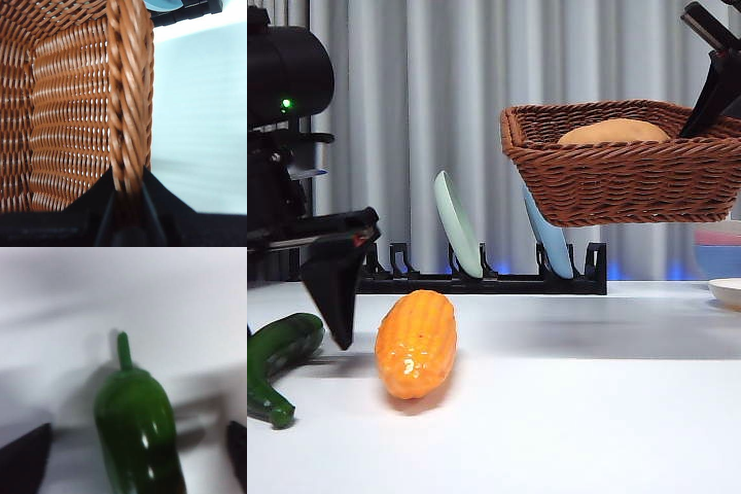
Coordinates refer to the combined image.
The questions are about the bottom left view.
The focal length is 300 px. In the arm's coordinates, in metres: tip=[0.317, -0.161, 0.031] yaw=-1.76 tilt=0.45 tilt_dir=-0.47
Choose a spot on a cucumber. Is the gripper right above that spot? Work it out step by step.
Cucumber: pixel (141, 451)
Where the gripper would land: (139, 432)
Offset right in the picture ≈ -0.002 m
Offset up in the picture ≈ -0.004 m
Picture right, in the arm's axes = (cos(yaw), sin(yaw)) = (cos(-1.76), sin(-1.76)) = (-0.188, -0.982)
Picture up, in the arm's axes = (-sin(yaw), cos(yaw)) = (0.982, -0.188)
Move = offset right × picture right + offset up × picture up = -0.002 × (-0.188, -0.982) + (-0.004) × (0.982, -0.188) = (-0.004, 0.003) m
New position = tip + move = (0.317, -0.161) + (-0.004, 0.003) = (0.313, -0.158) m
Distance to move = √((-0.004)² + 0.003²) = 0.005 m
Lined up (within 0.02 m)? 0.005 < 0.02, so yes
